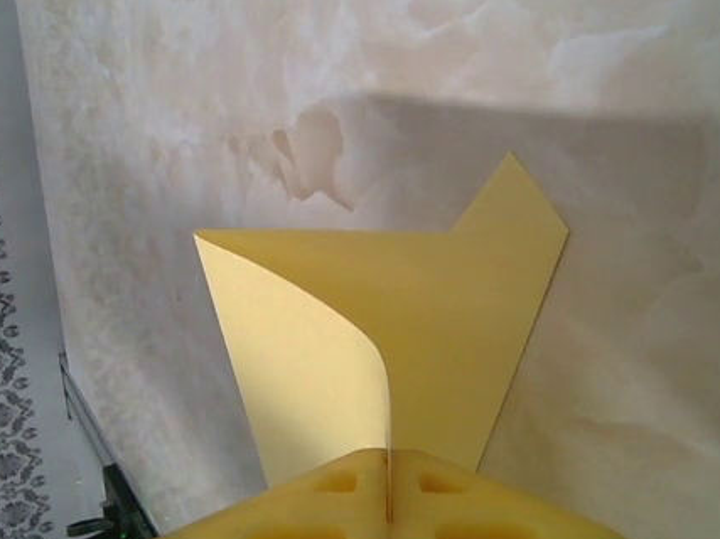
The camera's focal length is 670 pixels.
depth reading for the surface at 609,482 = 119 millimeters.
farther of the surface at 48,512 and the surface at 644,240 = The surface at 48,512.
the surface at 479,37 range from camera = 123 millimeters.
